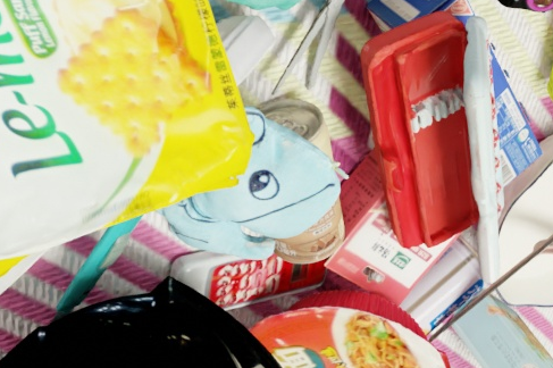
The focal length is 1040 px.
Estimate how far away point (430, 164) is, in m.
0.680
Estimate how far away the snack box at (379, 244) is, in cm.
85.1
